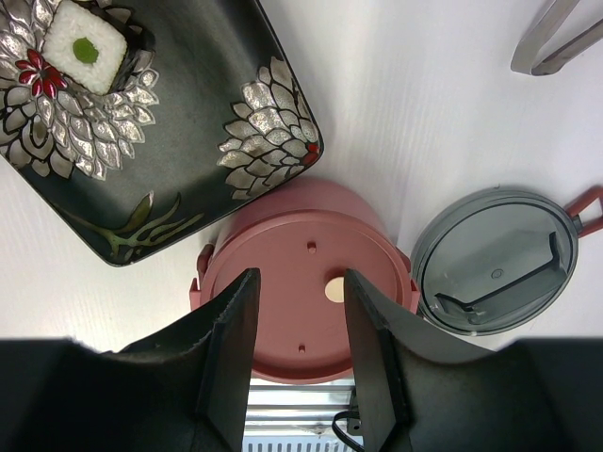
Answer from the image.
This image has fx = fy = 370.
If a spotlight crossed the photo starting at the right edge, would it light the grey top lid before or after lighting the centre?
A) before
B) after
A
When the gripper slides sideways to push the grey top lid, which side of the gripper leads, left or right, from the camera's view?
A) right
B) left
A
